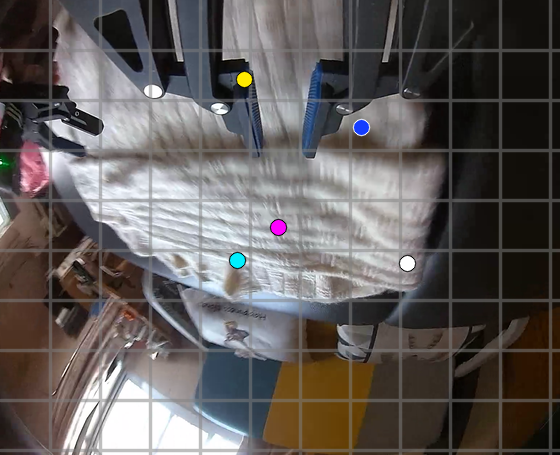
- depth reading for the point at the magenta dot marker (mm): 171
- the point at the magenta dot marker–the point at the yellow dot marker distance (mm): 121
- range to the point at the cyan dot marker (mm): 215
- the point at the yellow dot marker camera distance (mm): 61
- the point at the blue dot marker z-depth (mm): 110
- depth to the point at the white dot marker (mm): 151
